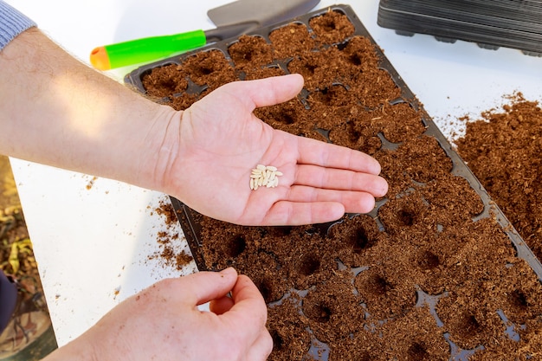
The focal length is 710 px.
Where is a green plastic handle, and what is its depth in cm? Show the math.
Pixel: (145, 49)
Opposite edges: (90, 61), (205, 37)
Apparent size = √((205 − 90)² + (61 − 37)²) = 117 px
True size ≈ 12.0 cm
Depth = focal length × true size / apparent size = 710 × 12.0 / 117 = 72.8 cm
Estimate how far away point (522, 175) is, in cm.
64.4
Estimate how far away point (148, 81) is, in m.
0.679
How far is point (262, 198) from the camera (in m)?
0.601
